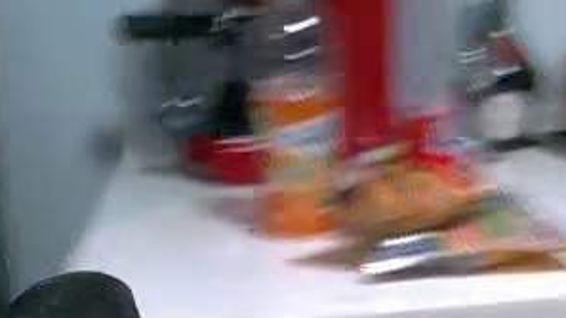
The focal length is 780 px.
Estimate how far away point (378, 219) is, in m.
0.434
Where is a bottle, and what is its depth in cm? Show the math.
Position in the image: (296, 103)
Endpoints: (251, 100), (335, 95)
Size in pixels = √((335 - 251)² + (100 - 95)²) = 84 px
True size ≈ 5.6 cm
Depth = focal length × true size / size in pixels = 780 × 5.6 / 84 = 52.0 cm
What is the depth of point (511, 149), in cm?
85.4
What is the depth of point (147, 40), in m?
0.877
